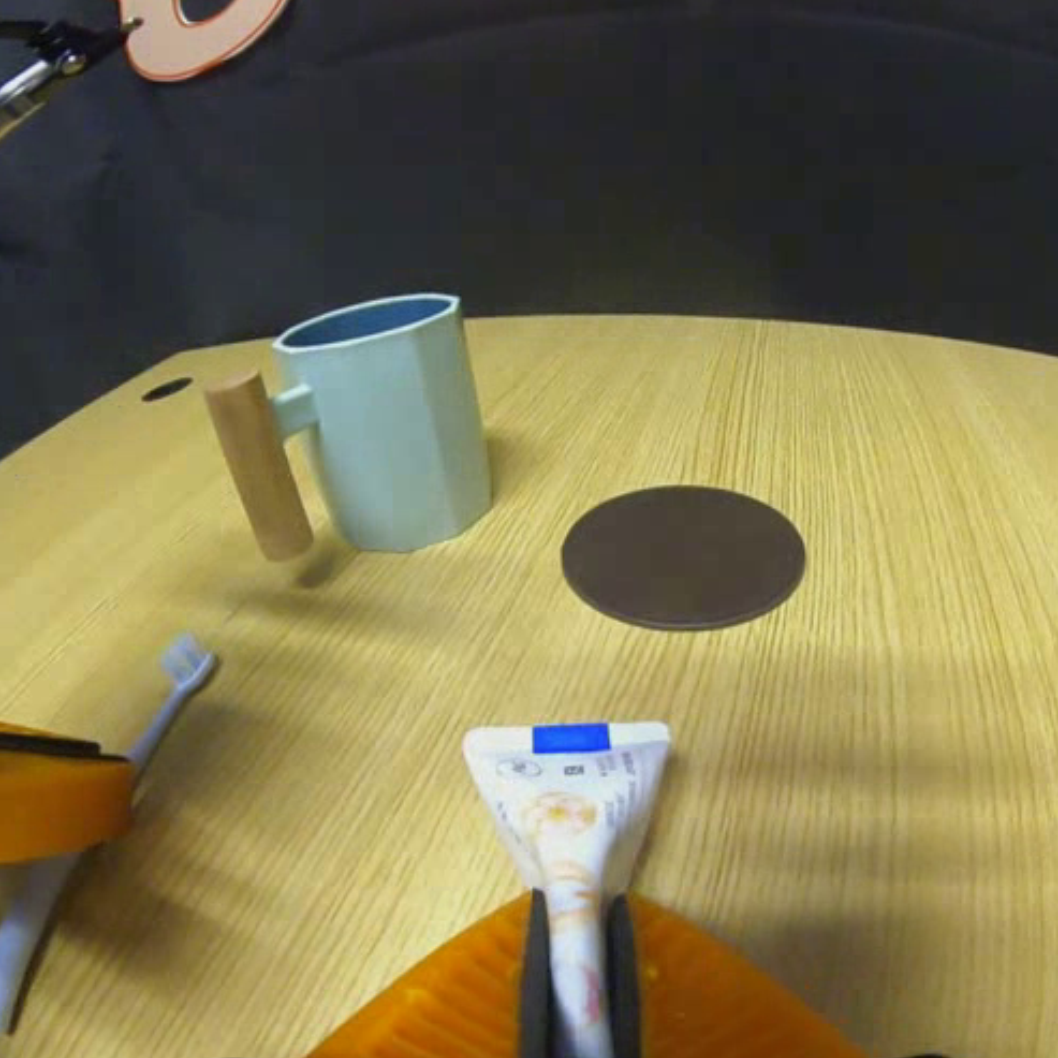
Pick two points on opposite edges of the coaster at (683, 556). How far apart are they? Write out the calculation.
Actual size ≈ 9.3 cm
Opposite edges: (561, 559), (807, 559)
Size in the image = 807 - 561 = 246 px
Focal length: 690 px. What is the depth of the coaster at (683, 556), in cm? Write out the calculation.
Distance from the camera = focal length * actual size / size in the image = 690 * 9.3 / 246 = 26.1 cm
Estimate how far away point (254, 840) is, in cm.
17.4
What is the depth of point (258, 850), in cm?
17.1
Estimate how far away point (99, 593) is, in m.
0.28
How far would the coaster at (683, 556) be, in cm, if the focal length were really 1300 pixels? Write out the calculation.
Distance from the camera = focal length * actual size / size in the image = 1300 * 9.3 / 246 = 49.1 cm
